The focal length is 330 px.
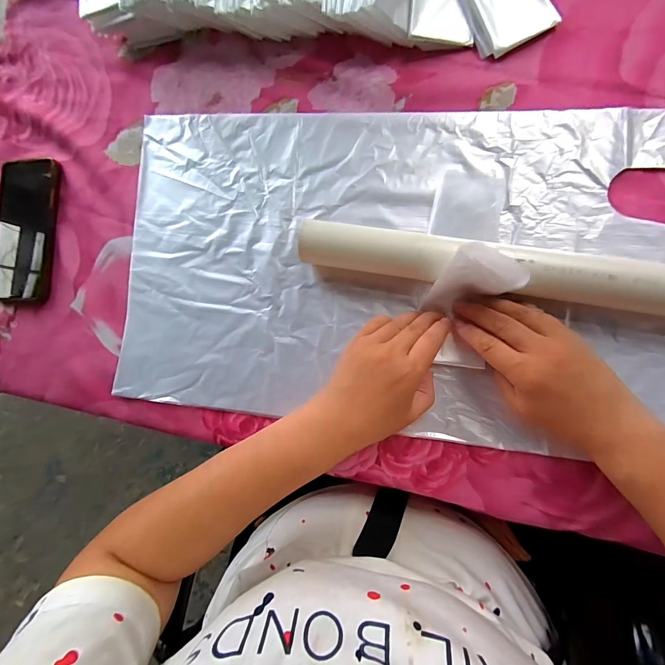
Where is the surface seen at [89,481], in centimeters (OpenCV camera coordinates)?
(-74.4, 45.5, 100.7)

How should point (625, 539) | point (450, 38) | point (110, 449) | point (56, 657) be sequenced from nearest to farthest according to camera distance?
point (56, 657) < point (625, 539) < point (450, 38) < point (110, 449)

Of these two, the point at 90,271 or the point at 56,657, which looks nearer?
the point at 56,657

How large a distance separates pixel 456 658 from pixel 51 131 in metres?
0.590

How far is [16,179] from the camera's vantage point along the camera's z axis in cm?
37.2

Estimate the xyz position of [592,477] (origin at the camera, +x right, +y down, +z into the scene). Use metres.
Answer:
(0.214, 0.119, 0.263)

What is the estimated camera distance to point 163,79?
0.355 m

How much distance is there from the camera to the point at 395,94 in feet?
1.028

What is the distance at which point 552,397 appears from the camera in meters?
0.231

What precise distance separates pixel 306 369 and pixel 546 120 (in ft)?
1.031

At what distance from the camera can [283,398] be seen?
1.054 feet

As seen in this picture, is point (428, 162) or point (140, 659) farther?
point (428, 162)

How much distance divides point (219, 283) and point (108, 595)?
0.256 m

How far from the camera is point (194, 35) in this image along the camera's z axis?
35.0 centimetres

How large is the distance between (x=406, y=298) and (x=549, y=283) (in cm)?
11.4

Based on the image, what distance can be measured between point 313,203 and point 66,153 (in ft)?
0.943

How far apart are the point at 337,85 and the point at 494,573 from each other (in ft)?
1.605

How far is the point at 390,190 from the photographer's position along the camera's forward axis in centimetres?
31.0

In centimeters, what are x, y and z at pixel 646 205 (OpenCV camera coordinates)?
(26.5, -10.7, 27.1)

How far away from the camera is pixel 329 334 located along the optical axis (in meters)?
0.313

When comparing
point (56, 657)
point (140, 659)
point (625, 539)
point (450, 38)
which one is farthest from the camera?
point (450, 38)

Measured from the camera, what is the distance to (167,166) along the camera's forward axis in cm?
34.8
